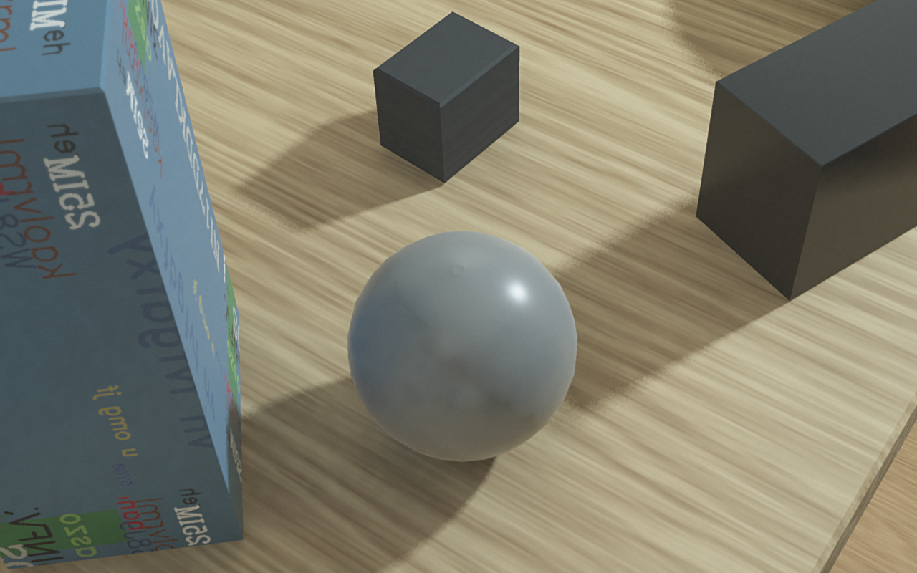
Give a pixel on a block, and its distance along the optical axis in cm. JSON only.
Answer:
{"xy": [448, 95], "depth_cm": 45.2}

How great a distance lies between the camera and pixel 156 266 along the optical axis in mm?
294

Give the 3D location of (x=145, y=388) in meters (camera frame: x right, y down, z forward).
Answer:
(-0.077, 0.025, 0.326)

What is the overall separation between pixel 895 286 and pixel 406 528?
18.2 centimetres

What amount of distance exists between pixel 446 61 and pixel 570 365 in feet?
0.456

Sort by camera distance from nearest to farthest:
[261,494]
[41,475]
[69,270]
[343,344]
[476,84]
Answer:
[69,270] < [41,475] < [261,494] < [343,344] < [476,84]

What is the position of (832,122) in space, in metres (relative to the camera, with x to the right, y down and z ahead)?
(0.113, -0.050, 0.402)

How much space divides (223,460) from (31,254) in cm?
9.7

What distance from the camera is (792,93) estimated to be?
1.348 ft

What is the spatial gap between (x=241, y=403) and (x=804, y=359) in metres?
0.178

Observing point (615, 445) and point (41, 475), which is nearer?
point (41, 475)

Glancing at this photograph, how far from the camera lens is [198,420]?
33.9 cm

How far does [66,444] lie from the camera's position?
0.339 m

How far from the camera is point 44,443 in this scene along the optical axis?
338mm

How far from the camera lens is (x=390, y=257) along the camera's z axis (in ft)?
1.254

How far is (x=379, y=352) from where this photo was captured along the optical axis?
36.2 centimetres

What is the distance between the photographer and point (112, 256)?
29.0 centimetres

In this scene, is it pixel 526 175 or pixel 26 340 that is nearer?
pixel 26 340
